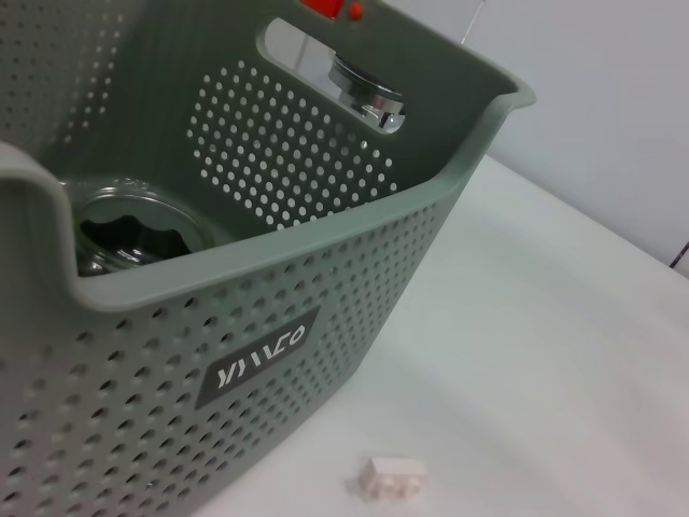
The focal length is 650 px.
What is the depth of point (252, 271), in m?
0.185
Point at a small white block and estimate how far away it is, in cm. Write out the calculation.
Pixel: (389, 478)
Opposite edges: (360, 478), (425, 478)
Size in pixels = 425 − 360 = 65 px
Actual size ≈ 3.4 cm
Depth = focal length × actual size / size in pixels = 650 × 3.4 / 65 = 34.0 cm
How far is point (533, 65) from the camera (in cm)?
85.9
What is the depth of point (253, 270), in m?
0.169
